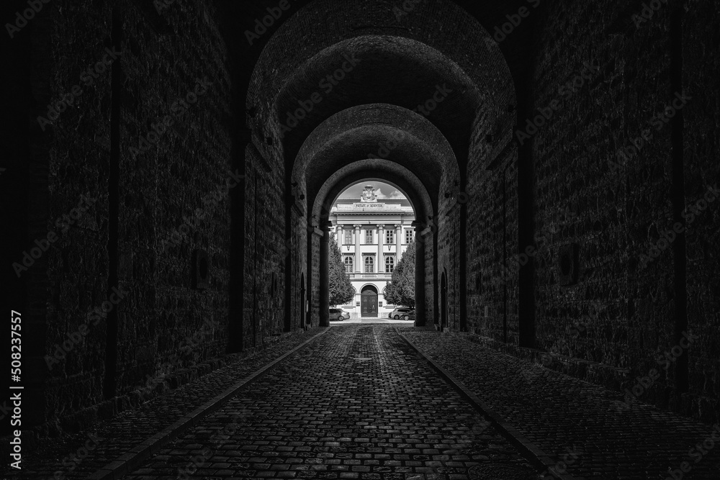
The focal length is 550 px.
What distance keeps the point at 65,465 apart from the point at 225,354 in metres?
7.37

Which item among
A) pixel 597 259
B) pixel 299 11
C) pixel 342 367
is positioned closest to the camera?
pixel 597 259

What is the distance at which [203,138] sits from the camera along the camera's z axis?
32.1ft

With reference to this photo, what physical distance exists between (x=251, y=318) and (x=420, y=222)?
692 inches

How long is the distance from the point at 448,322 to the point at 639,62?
51.3ft

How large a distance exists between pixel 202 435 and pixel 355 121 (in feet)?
57.4

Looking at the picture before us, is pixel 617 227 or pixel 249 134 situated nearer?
pixel 617 227

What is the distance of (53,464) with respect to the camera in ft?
13.1

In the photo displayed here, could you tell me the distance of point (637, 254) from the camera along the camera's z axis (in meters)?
6.89

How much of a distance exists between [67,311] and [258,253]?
8668mm

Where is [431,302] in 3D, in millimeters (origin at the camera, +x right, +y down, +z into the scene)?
(3547, 3101, 27453)

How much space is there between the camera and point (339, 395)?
7.29 metres

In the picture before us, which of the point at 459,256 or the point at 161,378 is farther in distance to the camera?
the point at 459,256

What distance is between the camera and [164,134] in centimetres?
787

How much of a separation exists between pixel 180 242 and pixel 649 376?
6684mm

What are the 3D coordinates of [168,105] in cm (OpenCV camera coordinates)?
(-278, -195, 804)

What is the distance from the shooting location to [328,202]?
2997cm

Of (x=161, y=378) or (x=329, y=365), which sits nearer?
(x=161, y=378)

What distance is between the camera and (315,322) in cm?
2828

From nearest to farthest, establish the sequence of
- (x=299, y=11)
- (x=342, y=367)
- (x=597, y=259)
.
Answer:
(x=597, y=259), (x=342, y=367), (x=299, y=11)

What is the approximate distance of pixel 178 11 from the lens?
27.9 ft

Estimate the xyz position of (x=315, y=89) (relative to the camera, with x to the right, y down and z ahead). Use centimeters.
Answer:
(-143, -486, 1792)

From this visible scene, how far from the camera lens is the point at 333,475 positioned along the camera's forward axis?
402 centimetres
